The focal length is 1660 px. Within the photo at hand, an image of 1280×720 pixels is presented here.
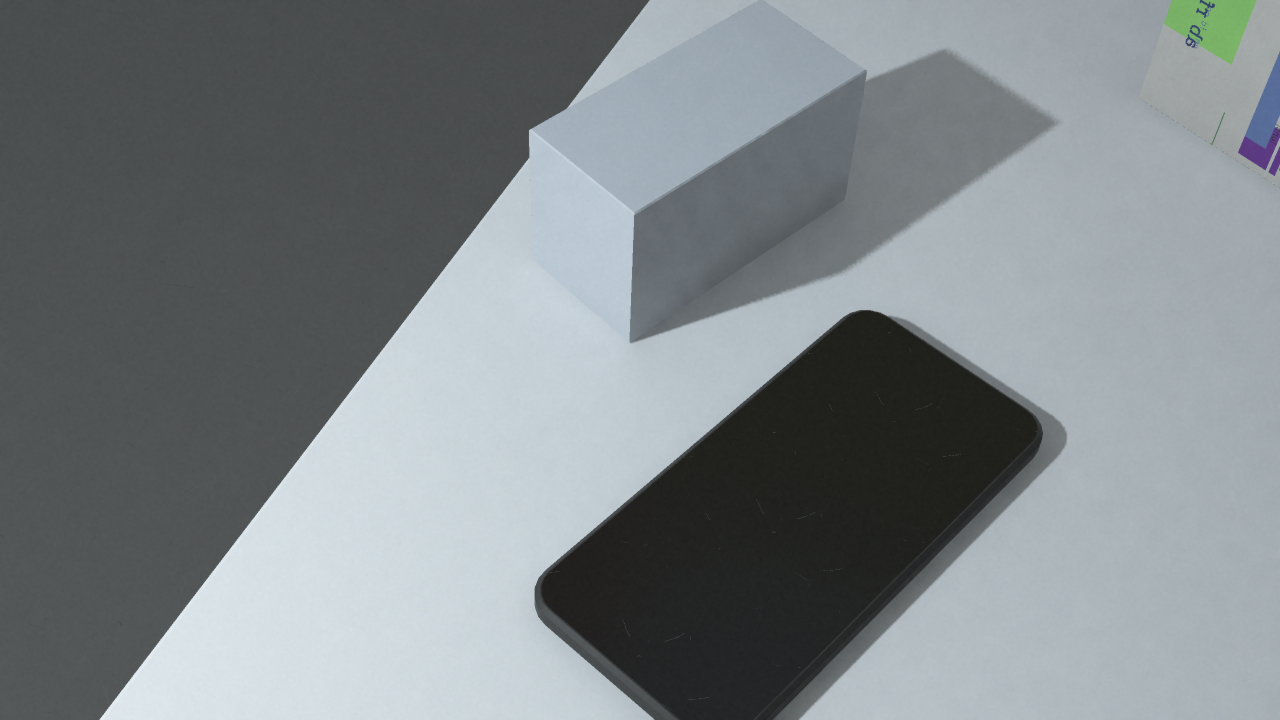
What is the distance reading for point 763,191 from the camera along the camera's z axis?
0.53 metres

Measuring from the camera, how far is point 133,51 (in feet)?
5.75

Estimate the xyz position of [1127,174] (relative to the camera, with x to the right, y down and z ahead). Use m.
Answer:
(0.173, -0.066, 0.589)

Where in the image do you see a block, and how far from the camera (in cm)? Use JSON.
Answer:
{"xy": [692, 166], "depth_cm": 50.0}

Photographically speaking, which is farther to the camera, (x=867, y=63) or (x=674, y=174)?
(x=867, y=63)

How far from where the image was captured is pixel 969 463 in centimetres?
49.4

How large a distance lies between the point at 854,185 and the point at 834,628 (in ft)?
0.61

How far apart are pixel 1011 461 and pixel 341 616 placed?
20.1 centimetres

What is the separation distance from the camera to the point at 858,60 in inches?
24.60

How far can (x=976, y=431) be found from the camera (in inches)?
19.75

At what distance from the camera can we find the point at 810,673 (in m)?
0.45

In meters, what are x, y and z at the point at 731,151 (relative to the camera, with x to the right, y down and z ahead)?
(0.028, -0.064, 0.504)

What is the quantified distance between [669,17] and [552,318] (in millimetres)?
161

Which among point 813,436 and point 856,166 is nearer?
point 813,436

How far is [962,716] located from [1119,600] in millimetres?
62

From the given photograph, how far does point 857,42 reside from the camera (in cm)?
63.2

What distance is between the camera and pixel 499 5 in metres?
1.82

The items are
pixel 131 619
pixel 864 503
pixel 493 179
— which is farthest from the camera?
pixel 493 179
